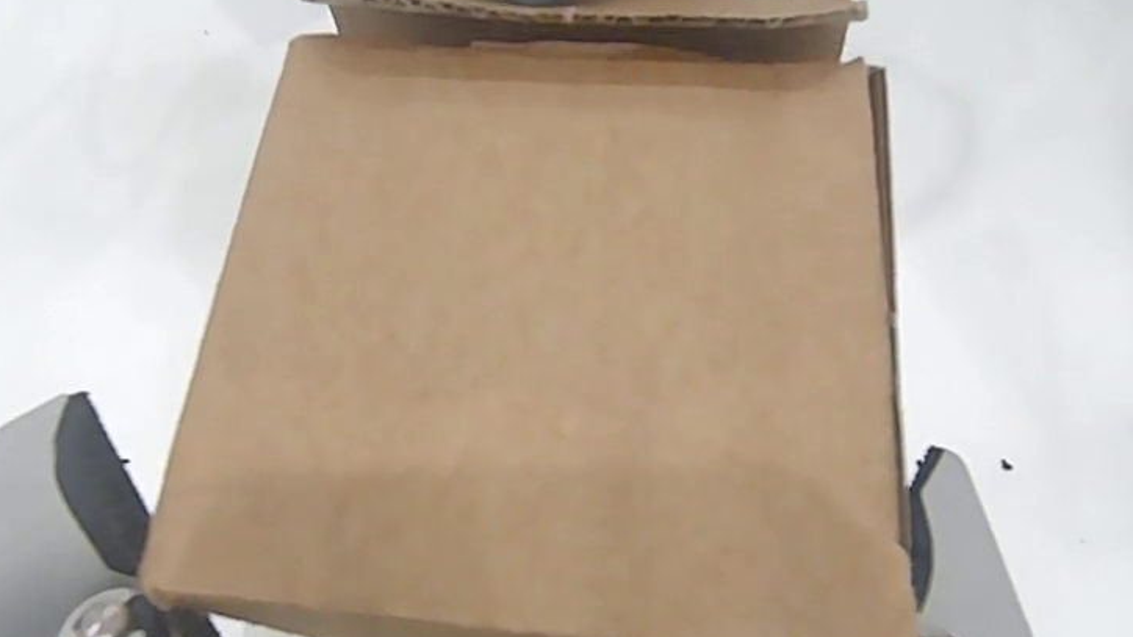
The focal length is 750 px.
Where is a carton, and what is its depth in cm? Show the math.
Pixel: (553, 335)
Opposite edges: (206, 329), (894, 340)
Size in the image = sqrt((894 - 206)^2 + (340 - 329)^2) = 688 px
Physical size ≈ 7.8 cm
Depth = focal length * physical size / size in the image = 750 * 7.8 / 688 = 8.5 cm
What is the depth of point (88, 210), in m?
0.199
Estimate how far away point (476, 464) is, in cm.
7.7
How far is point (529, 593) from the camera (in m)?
0.072
